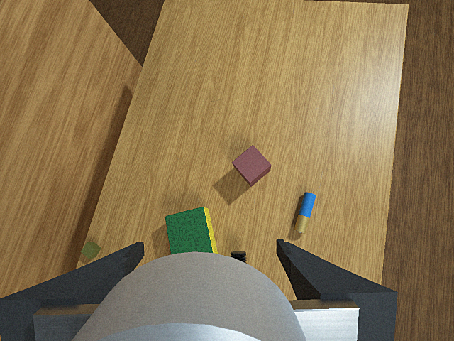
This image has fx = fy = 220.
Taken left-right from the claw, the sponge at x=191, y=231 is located 4.3 centimetres left.
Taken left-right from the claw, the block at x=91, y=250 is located 22.9 centimetres left.
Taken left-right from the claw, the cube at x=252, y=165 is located 5.5 centimetres right.
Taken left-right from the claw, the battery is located 14.0 centimetres right.
